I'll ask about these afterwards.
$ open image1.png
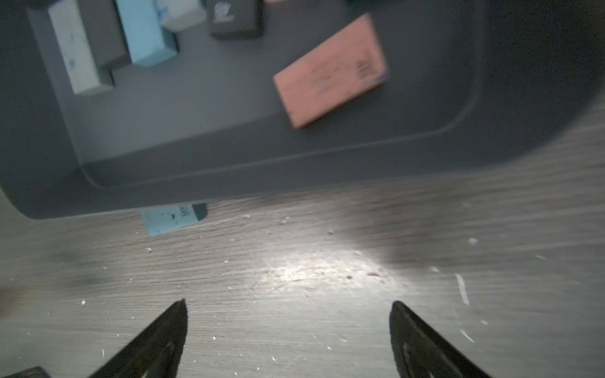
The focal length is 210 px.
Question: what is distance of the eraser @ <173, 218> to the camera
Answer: 5.4 inches

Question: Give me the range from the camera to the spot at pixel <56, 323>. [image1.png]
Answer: 9.2 inches

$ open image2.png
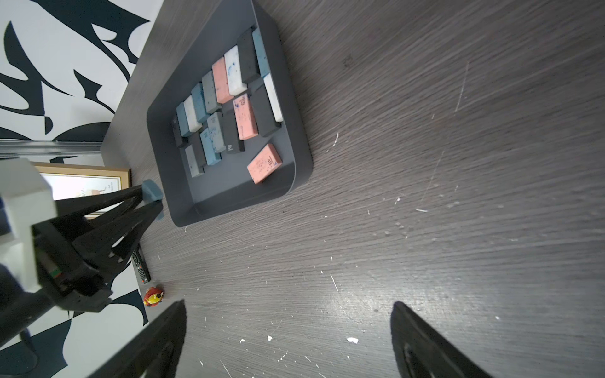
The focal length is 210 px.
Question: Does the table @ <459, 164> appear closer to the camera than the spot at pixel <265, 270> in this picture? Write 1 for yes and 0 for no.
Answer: 1

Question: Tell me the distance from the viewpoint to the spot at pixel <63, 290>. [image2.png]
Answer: 6.4 inches

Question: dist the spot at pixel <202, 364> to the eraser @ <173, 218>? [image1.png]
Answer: 5.0 inches

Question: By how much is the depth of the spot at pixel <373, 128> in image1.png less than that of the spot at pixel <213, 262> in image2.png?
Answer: 10.5 inches

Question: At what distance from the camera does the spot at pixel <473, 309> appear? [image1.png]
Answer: 4.3 inches

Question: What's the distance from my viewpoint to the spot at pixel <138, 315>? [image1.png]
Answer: 7.4 inches

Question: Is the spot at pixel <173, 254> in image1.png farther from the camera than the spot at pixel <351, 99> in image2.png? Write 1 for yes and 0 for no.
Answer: 0

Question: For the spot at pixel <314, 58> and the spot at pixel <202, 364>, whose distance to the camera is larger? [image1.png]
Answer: the spot at pixel <202, 364>

